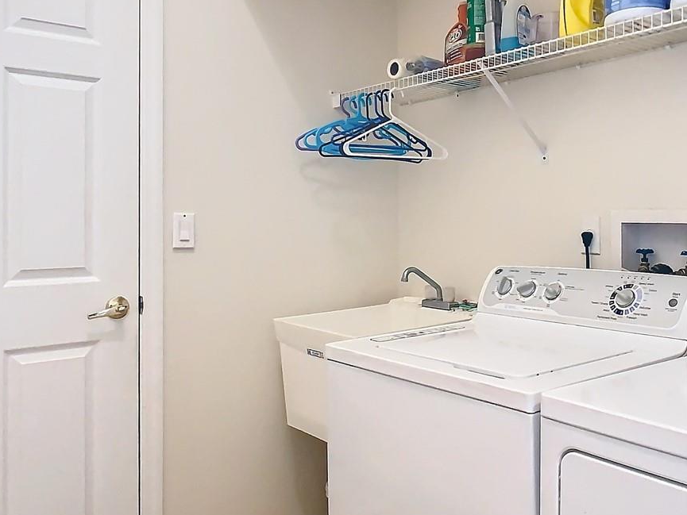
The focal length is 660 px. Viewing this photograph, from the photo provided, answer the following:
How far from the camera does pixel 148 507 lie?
7.10ft

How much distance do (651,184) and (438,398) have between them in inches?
34.8

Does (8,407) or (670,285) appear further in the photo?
(8,407)

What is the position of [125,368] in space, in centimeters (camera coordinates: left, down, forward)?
(63, 33, 212)

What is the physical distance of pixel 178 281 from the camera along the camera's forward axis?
218 cm

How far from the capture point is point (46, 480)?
203 centimetres

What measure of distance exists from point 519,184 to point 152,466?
1.42 m

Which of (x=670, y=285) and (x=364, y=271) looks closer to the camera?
(x=670, y=285)

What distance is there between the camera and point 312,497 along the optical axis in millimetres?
2478

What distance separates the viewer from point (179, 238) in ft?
7.10

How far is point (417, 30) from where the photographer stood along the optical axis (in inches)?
98.7

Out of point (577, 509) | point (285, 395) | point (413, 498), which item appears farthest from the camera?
point (285, 395)

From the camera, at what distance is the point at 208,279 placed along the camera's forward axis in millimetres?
2230

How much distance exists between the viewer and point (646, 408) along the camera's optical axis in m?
0.96

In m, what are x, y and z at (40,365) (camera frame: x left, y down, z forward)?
(0.82, 0.29, 2.01)

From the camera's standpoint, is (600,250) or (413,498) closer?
(413,498)

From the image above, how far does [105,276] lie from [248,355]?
52cm

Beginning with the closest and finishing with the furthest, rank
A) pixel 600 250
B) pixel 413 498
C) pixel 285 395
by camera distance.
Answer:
1. pixel 413 498
2. pixel 600 250
3. pixel 285 395

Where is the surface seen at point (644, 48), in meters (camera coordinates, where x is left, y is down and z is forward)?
(-0.80, -0.55, 1.64)

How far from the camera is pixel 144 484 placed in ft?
7.09

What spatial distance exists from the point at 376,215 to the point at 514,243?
653 mm

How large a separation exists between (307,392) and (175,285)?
53 centimetres

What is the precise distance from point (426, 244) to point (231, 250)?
27.7 inches
